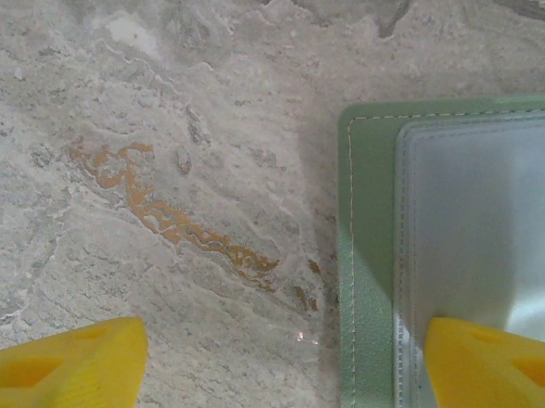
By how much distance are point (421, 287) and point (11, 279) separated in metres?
0.130

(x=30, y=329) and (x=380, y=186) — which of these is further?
(x=30, y=329)

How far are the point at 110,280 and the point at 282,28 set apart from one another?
0.091 meters

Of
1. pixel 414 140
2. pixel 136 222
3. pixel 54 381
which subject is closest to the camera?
pixel 54 381

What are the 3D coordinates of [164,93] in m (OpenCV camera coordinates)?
(-0.030, -0.031, 0.103)

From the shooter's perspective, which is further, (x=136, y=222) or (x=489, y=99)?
(x=136, y=222)

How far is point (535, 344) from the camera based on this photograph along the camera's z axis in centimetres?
7.2

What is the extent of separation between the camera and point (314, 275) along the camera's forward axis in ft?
0.331

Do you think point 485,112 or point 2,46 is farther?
point 2,46

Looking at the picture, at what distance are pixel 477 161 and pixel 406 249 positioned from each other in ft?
0.087

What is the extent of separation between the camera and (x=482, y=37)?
84mm

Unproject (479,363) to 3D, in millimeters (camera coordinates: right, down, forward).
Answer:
(39, 30, 68)

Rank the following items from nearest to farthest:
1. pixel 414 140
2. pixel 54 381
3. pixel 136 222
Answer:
1. pixel 54 381
2. pixel 414 140
3. pixel 136 222

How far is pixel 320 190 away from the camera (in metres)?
0.097

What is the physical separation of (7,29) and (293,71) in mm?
89

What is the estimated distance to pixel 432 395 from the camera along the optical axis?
9.7 centimetres

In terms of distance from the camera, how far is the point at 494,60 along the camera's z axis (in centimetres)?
8.4

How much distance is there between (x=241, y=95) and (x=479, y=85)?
59mm

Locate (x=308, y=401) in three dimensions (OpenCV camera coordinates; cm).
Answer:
(1.1, 5.8, 10.7)

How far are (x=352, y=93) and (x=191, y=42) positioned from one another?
0.150ft

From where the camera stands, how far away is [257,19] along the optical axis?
0.094 meters

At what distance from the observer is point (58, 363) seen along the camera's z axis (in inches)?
2.75

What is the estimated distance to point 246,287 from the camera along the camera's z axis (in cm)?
10.6
